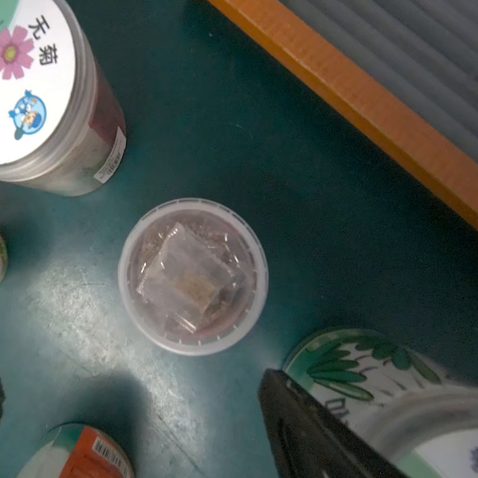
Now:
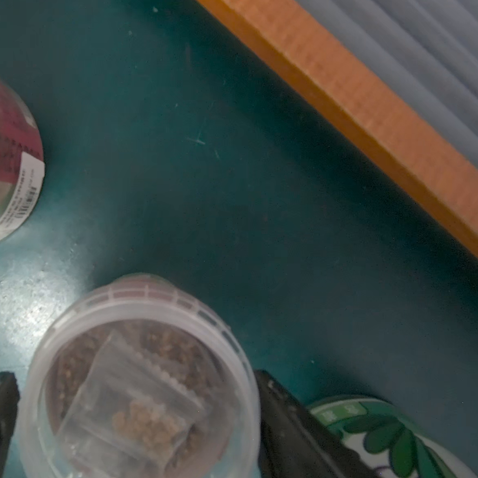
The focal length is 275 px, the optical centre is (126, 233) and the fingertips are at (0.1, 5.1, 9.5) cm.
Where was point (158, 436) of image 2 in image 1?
[201, 291]
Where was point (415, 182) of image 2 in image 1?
[400, 151]
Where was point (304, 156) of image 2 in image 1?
[319, 136]
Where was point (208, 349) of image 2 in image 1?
[234, 236]
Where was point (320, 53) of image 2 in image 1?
[327, 60]
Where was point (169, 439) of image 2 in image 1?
[208, 294]
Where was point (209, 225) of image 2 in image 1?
[242, 186]
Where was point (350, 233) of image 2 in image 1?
[356, 196]
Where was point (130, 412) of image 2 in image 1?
[184, 276]
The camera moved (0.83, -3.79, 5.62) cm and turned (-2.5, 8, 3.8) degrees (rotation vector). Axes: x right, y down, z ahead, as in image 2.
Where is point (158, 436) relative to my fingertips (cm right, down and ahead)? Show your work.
Same point in image 1: (201, 291)
Lens distortion: small
Without the rotation = (201, 291) rotated by (2.5, -8, -3.8) degrees = (164, 273)
Shift in y = 273 - 436 = -163 px
Pixels from centre = 273 - 233 = 40 px
Depth = (focal length * move down - pixels from centre * move ahead) / shift = (275 * (-3.79) - 40 * 5.62) / (-163) = (-1042.25 - 224.8) / (-163) = -1267.05 / (-163) = 7.8 cm
Right of the camera ≈ 0.9 cm
Down from the camera ≈ 5.3 cm
Offset = (right, down, depth) - fingertips = (0.9, 5.3, 7.8) - (0.1, 5.1, 9.5) = (0.8, 0.2, -1.7) cm
Is that point where the fingertips would close? yes
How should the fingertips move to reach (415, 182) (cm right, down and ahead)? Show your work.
Same point in image 1: (400, 151)
Lens distortion: small
Without the rotation = (400, 151) rotated by (2.5, -8, -3.8) degrees = (330, 133)
Shift in x = 330 - 415 = -85 px
Pixels from centre = 330 - 126 = 204 px
Depth = (focal length * move right - pixels from centre * move ahead) / shift = (275 * 0.83 - 204 * 5.62) / (-85) = (228.25 - 1146.48) / (-85) = -918.23 / (-85) = 10.8 cm
Right of the camera = (x - centre x) * depth / focal length = (415 - 126) * 10.8 / 275 = 11.3 cm
Down from the camera = (y - centre y) * depth / focal length = (182 - 233) * 10.8 / 275 = -2.0 cm
Offset = (right, down, depth) - fingertips = (11.3, -2.0, 10.8) - (0.1, 5.1, 9.5) = (11.2, -7.1, 1.3) cm
Is that point where the fingertips would close? no
